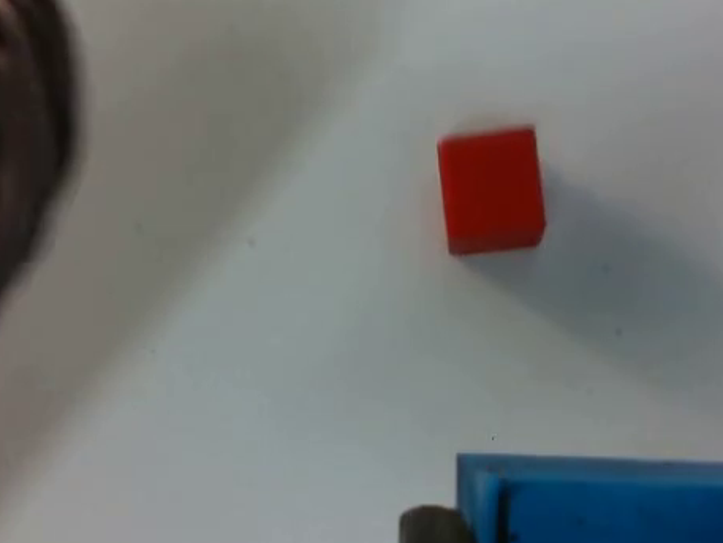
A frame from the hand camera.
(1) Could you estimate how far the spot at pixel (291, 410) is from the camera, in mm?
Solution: I'd estimate 305 mm.
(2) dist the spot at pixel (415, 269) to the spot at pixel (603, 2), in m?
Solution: About 0.104 m, straight-line.
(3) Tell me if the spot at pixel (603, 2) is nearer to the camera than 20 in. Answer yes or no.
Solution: yes
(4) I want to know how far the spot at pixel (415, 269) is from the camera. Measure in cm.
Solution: Roughly 30.9 cm from the viewpoint.
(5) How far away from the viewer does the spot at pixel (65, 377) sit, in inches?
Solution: The depth is 12.3 in.
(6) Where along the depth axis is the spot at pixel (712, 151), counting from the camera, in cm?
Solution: Estimated at 30.9 cm.
